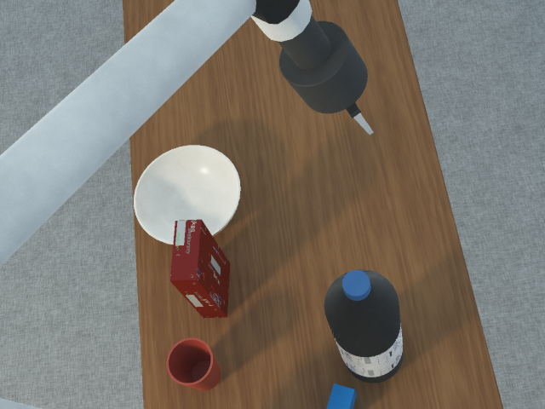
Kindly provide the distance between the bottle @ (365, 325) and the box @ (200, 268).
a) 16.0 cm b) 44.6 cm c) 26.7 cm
c)
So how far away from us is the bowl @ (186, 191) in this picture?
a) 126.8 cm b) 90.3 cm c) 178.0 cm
a)
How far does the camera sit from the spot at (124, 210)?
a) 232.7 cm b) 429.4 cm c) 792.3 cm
a)
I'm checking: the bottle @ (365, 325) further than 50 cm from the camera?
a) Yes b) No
a)
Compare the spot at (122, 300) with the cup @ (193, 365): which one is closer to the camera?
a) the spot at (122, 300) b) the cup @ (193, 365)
b)
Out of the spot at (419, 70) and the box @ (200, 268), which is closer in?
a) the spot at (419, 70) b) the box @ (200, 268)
b)
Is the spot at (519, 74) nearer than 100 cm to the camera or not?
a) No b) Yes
a)
